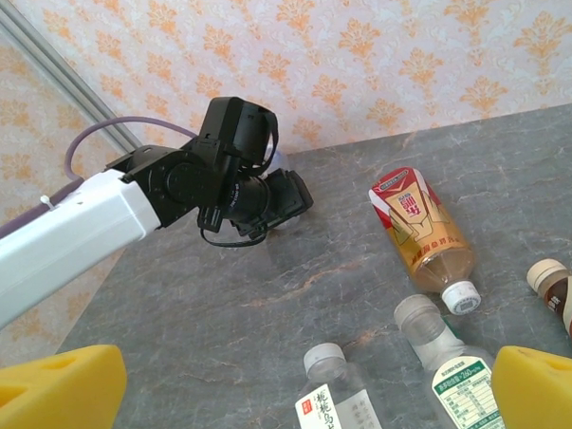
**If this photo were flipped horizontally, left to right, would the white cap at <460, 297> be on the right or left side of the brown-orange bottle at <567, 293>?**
Right

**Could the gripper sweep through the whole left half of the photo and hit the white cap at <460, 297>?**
No

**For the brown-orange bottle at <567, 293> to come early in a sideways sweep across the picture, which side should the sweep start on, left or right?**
Right

